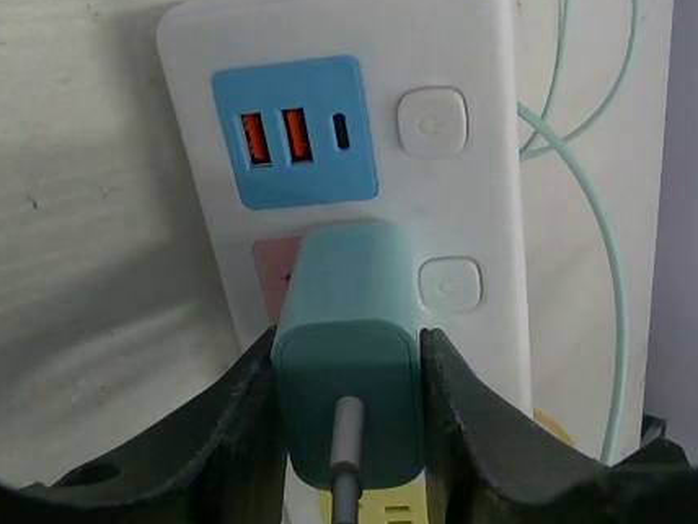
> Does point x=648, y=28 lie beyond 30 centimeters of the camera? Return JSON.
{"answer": true}
